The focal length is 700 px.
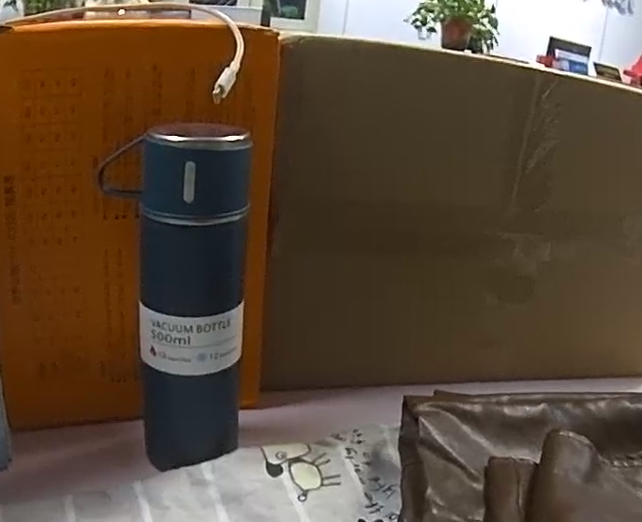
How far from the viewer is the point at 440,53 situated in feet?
1.650

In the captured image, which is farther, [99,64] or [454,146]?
[454,146]

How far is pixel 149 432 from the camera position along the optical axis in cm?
44.4

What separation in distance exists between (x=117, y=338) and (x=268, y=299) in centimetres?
11.7

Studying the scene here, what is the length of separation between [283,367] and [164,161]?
0.753 ft

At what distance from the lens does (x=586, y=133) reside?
0.553 meters

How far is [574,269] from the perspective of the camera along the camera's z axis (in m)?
0.591

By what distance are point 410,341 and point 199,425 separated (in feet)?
0.689

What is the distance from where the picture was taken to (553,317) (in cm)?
60.3

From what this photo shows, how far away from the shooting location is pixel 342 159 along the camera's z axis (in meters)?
0.508

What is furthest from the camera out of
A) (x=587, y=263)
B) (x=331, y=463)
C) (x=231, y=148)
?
(x=587, y=263)

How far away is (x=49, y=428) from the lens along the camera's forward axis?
480mm

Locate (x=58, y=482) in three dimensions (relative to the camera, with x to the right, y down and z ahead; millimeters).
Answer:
(-175, 138, 420)

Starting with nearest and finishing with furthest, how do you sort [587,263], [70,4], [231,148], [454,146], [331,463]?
[231,148], [331,463], [454,146], [587,263], [70,4]

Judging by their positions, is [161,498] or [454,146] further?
[454,146]

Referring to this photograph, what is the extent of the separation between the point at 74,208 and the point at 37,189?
0.029m

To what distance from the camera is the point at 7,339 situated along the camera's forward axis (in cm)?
45.4

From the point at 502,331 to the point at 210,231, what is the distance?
1.011ft

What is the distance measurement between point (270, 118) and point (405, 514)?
272 millimetres

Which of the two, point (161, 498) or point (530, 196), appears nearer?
point (161, 498)

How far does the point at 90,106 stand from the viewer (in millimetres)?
429

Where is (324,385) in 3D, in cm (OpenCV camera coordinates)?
(0.3, 10.2, 56.7)

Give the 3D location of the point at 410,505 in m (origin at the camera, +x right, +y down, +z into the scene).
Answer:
(0.050, 0.135, 0.370)
